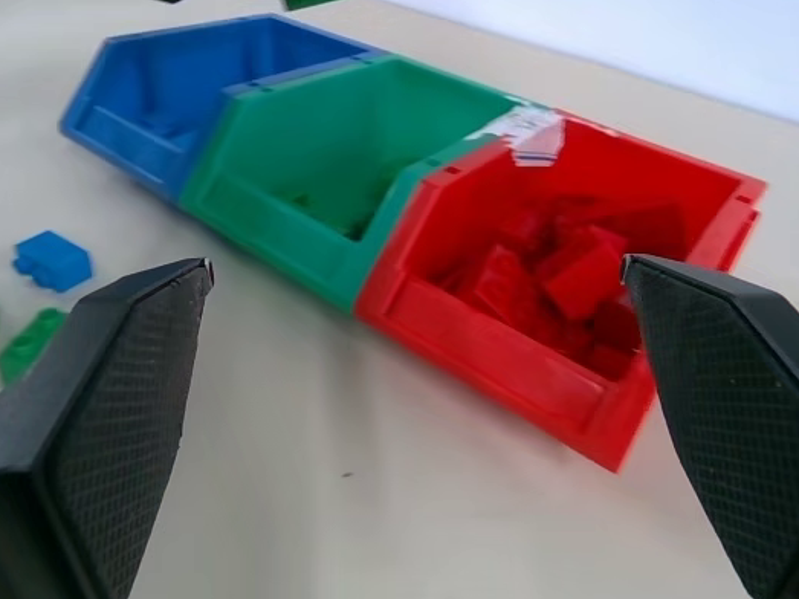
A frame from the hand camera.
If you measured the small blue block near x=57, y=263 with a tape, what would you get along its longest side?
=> about 3.5 cm
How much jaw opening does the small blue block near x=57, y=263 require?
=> about 2.3 cm
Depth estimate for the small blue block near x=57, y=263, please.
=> about 28.1 cm
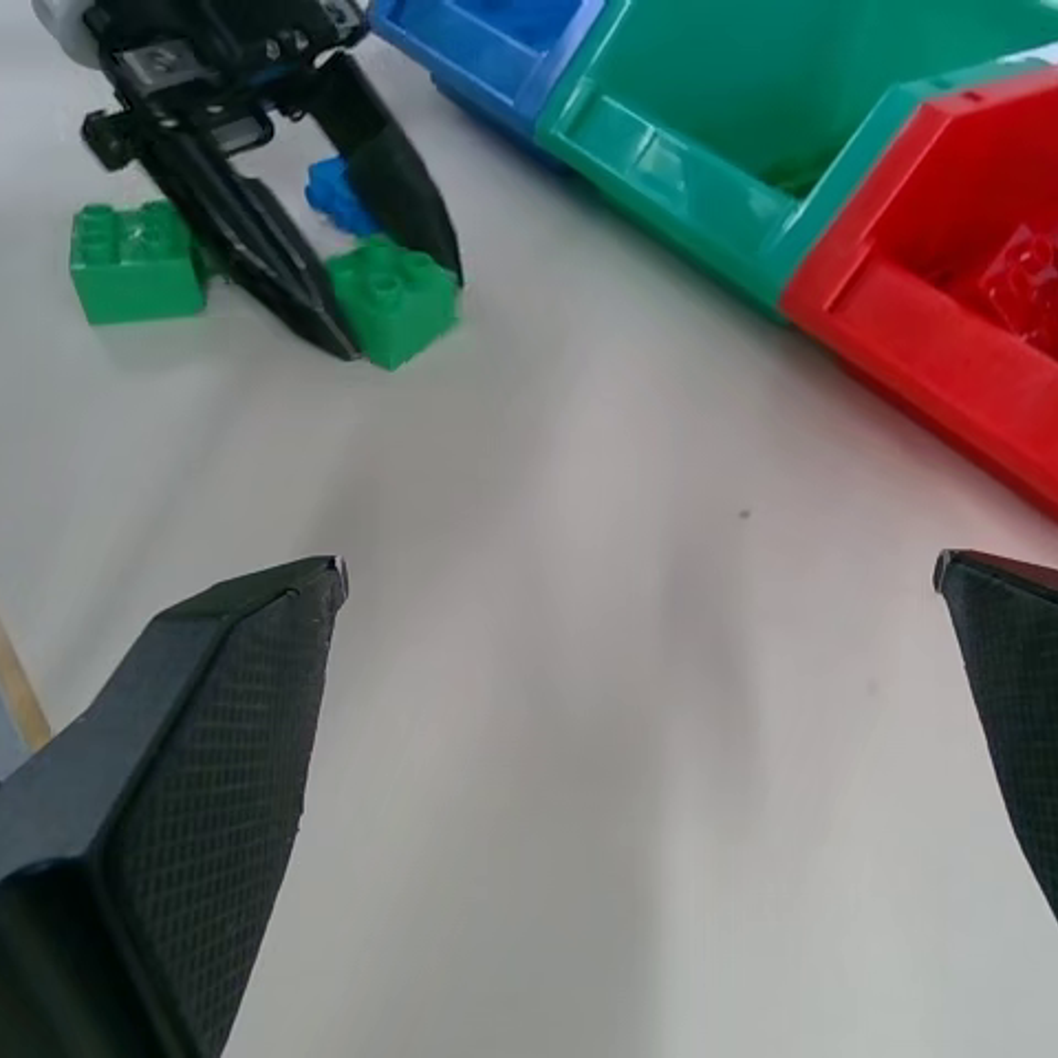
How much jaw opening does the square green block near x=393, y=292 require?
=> about 3.2 cm
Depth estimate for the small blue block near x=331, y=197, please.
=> about 29.0 cm
